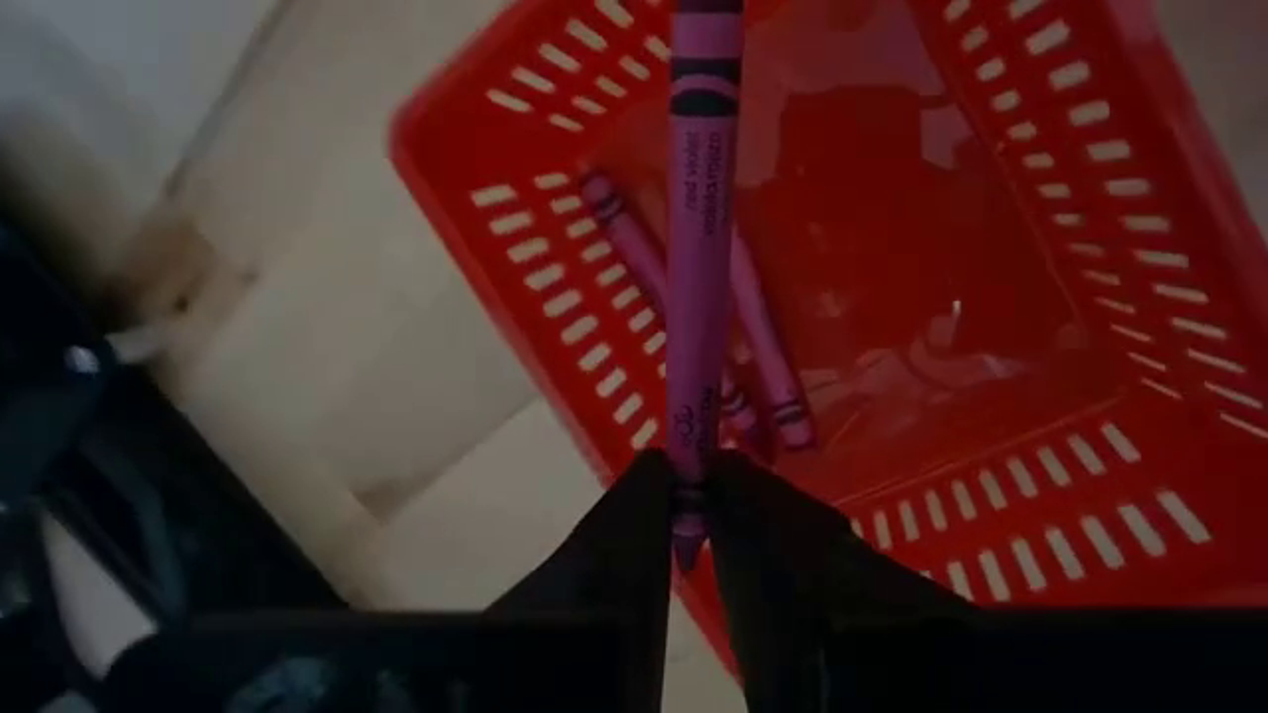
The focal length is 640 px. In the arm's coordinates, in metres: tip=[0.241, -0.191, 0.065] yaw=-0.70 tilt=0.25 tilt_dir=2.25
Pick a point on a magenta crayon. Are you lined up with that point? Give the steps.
Magenta crayon: pixel (785, 397)
Where the gripper would land: (739, 356)
Gap right in the picture ≈ 0.013 m
Gap up in the picture ≈ -0.010 m
Picture right, in the arm's axes = (cos(yaw), sin(yaw)) = (cos(-0.70), sin(-0.70)) = (0.765, -0.644)
Picture up, in the arm's axes = (-sin(yaw), cos(yaw)) = (0.644, 0.765)
Move = gap right * picture right + gap up * picture up = 0.013 * (0.765, -0.644) + (-0.010) * (0.644, 0.765) = (0.004, -0.016) m
New position = tip + move = (0.241, -0.191) + (0.004, -0.016) = (0.245, -0.207) m
Length of the move = sqrt(0.004^2 + (-0.016)^2) = 0.016 m
Lined up (within 0.02 m)? 0.016 < 0.02, so yes
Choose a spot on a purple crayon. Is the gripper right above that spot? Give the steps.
Purple crayon: pixel (706, 36)
Where the gripper would land: (739, 356)
Gap right in the picture ≈ 0.003 m
Gap up in the picture ≈ 0.065 m
Picture right, in the arm's axes = (cos(yaw), sin(yaw)) = (cos(-0.70), sin(-0.70)) = (0.765, -0.644)
Picture up, in the arm's axes = (-sin(yaw), cos(yaw)) = (0.644, 0.765)
Move = gap right * picture right + gap up * picture up = 0.003 * (0.765, -0.644) + 0.065 * (0.644, 0.765) = (0.044, 0.048) m
New position = tip + move = (0.241, -0.191) + (0.044, 0.048) = (0.285, -0.143) m
Length of the move = sqrt(0.044^2 + 0.048^2) = 0.065 m
Lined up (within 0.02 m)? 0.065 >= 0.02, so no
